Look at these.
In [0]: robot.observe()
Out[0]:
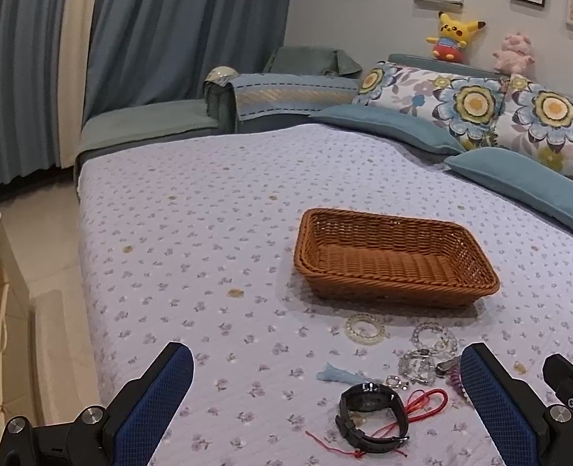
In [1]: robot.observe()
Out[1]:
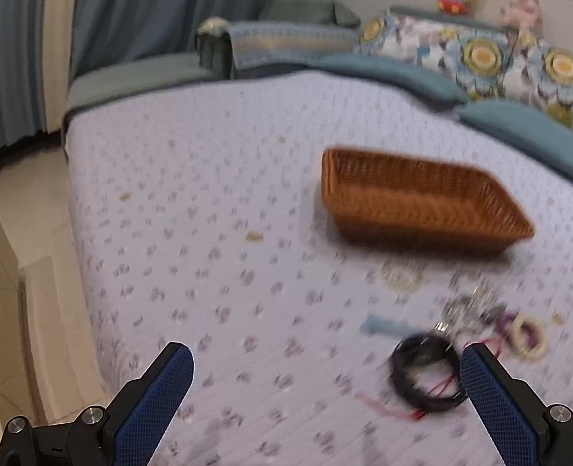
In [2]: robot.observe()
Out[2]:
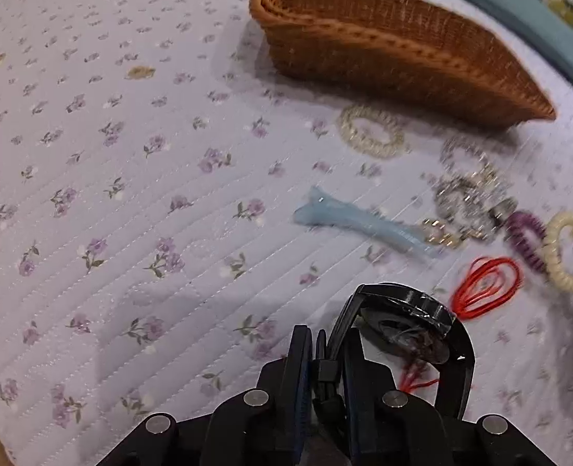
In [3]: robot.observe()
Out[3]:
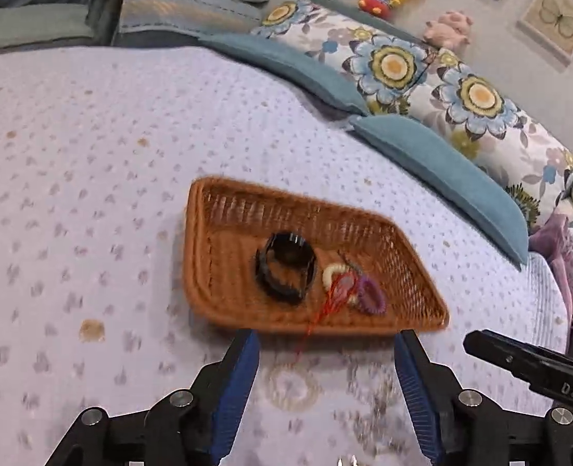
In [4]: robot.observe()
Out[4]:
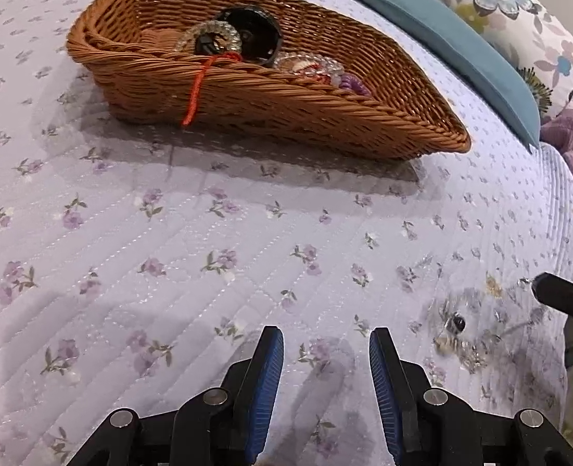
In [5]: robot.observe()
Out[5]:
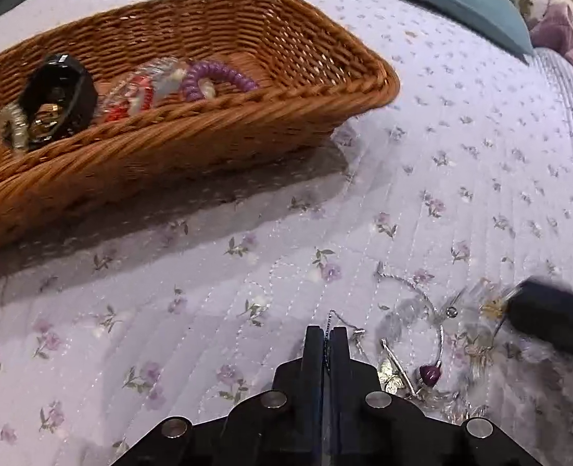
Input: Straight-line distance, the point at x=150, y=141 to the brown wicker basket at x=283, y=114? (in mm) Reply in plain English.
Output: Close to 49 millimeters.
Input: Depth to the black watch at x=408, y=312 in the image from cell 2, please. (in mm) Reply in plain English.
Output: 103 millimeters or so.
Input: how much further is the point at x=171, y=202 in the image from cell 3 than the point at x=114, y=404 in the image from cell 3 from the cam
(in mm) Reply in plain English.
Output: Around 203 millimeters deeper.
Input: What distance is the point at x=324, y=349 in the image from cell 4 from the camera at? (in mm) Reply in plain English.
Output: It's roughly 137 millimeters from the lens.
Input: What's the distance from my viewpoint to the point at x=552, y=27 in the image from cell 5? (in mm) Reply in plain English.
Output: Estimated at 443 millimeters.
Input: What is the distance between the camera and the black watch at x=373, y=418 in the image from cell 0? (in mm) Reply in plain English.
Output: The depth is 266 millimeters.
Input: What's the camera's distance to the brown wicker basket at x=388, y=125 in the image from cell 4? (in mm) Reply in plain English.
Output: That's 177 millimeters.
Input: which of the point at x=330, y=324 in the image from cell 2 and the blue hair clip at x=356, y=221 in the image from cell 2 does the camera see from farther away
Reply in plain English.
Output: The blue hair clip at x=356, y=221 in the image from cell 2 is deeper.
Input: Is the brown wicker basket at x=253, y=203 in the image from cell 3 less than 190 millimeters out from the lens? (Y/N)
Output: N
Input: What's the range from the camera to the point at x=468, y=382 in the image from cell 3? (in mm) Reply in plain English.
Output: Estimated at 329 millimeters.
